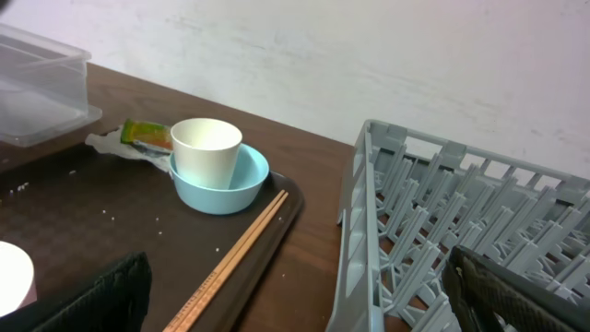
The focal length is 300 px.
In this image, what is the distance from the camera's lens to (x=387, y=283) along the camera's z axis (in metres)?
0.31

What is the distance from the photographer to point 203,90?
26.00 inches

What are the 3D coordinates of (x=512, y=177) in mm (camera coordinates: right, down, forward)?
(348, 20, 470)

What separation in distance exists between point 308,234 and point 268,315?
119mm

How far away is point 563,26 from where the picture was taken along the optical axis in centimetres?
45.4

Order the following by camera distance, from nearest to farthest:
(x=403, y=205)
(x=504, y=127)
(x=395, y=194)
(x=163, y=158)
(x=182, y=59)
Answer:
1. (x=403, y=205)
2. (x=163, y=158)
3. (x=395, y=194)
4. (x=504, y=127)
5. (x=182, y=59)

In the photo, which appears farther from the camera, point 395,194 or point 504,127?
point 504,127

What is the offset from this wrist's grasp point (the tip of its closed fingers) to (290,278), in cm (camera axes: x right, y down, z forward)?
(-0.1, 7.8, 20.4)

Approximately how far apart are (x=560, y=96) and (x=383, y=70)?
0.29 meters

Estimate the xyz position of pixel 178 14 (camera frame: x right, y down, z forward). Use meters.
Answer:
(-0.232, -0.306, 0.605)

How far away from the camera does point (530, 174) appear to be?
0.47 m

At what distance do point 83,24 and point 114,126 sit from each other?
1.232 feet

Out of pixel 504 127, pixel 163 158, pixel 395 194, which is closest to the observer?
pixel 163 158

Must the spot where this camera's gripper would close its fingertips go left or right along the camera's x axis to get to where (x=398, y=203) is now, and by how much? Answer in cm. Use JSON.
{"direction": "right", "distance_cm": 13.0}

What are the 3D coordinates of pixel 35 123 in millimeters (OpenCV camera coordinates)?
(-347, -56, 400)

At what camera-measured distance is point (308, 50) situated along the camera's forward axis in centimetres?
56.6

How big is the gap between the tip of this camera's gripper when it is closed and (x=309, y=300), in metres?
0.21

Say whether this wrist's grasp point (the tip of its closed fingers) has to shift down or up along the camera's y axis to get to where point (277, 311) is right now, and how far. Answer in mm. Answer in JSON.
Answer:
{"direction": "down", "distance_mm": 95}

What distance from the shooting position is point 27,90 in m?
0.37

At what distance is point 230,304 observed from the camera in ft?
0.84

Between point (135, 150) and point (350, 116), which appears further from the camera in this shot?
point (350, 116)

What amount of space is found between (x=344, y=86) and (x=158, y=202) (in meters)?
0.40

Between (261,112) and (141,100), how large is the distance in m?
0.24

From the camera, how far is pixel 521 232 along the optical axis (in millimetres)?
427

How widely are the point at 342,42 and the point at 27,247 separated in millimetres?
523

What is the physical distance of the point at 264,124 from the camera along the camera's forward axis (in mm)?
609

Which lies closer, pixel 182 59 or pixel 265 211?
pixel 265 211
